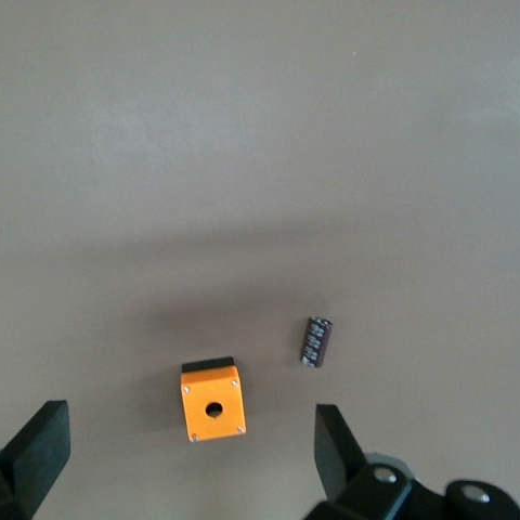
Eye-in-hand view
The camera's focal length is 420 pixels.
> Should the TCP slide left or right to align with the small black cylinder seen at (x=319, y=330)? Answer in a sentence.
Measured against the claw, the small black cylinder seen at (x=319, y=330) lies right.
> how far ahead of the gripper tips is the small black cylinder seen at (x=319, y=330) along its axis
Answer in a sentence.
Only counting the approach direction, the small black cylinder seen at (x=319, y=330) is forward of the fingertip plane by 384 millimetres.
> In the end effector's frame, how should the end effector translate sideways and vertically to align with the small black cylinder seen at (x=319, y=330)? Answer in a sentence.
The sideways and vertical offset from the gripper's axis to the small black cylinder seen at (x=319, y=330) is 141 millimetres right and 77 millimetres down.
